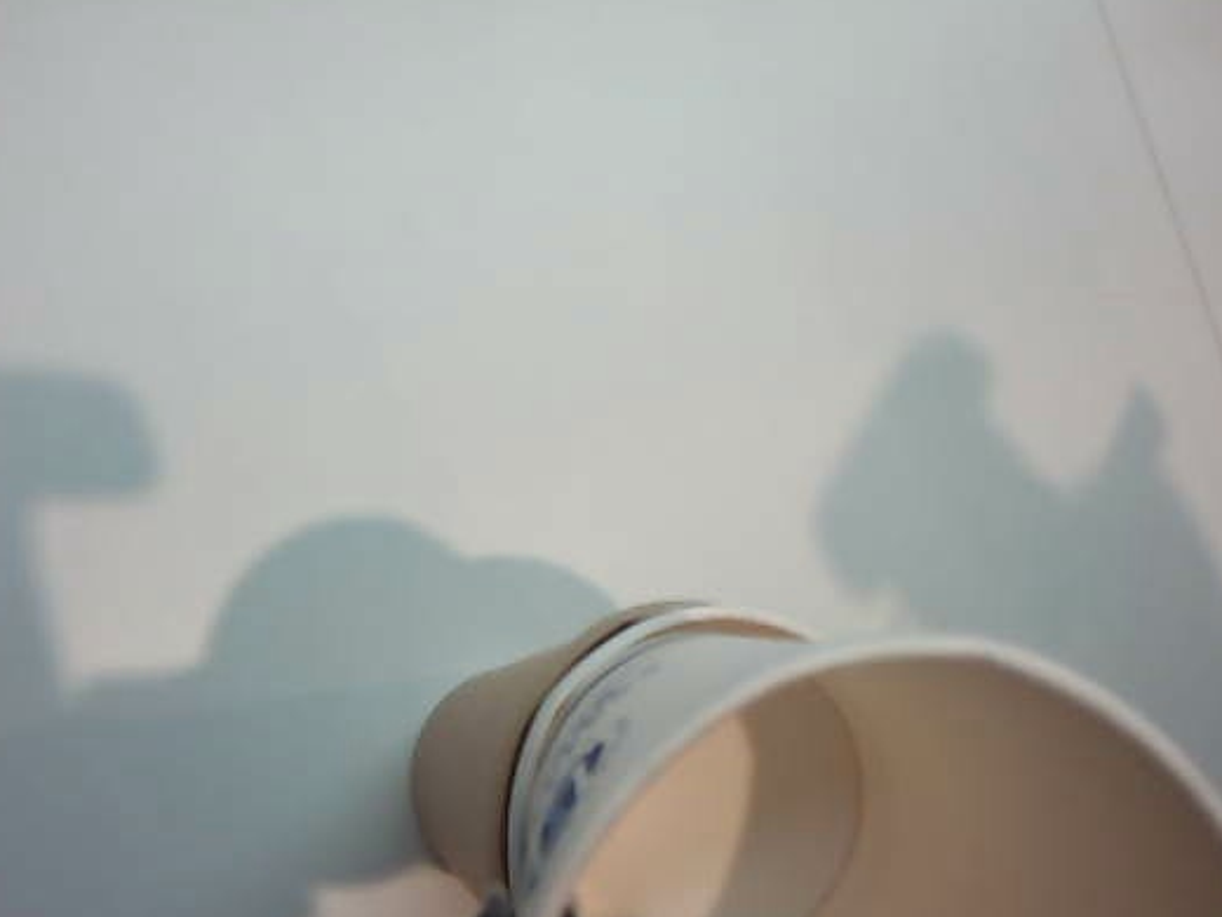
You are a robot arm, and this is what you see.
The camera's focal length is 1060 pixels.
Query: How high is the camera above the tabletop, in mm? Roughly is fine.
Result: around 256 mm
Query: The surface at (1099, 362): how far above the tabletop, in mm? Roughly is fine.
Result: around 0 mm
